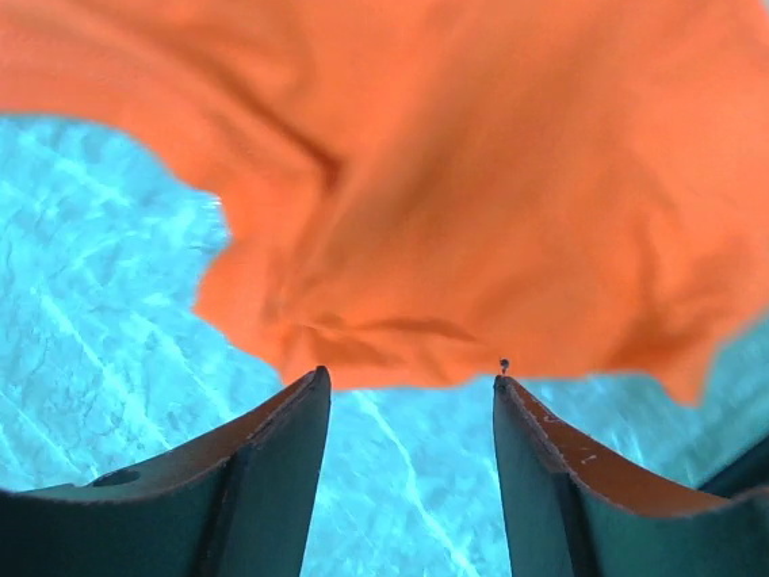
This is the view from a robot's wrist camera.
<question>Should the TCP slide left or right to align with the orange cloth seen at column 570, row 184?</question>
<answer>Horizontally, the orange cloth is offset from the gripper to the right.</answer>
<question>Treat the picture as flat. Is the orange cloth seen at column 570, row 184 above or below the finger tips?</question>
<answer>The orange cloth seen at column 570, row 184 appears above the finger tips in the picture.</answer>
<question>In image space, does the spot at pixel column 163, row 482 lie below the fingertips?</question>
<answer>Yes.</answer>
